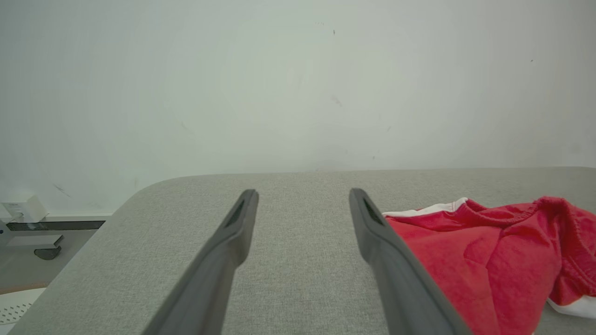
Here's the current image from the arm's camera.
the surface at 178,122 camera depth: 61.7 cm
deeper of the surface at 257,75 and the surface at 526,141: the surface at 526,141
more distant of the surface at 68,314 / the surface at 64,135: the surface at 64,135
